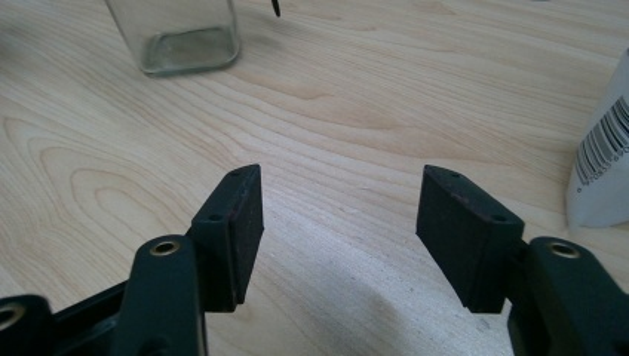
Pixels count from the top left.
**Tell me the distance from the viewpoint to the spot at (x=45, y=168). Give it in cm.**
16.8

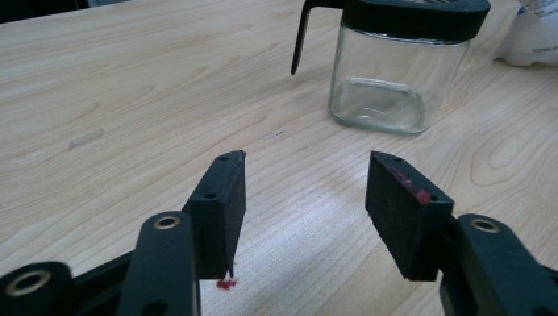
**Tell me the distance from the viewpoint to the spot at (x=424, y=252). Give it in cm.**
7.2

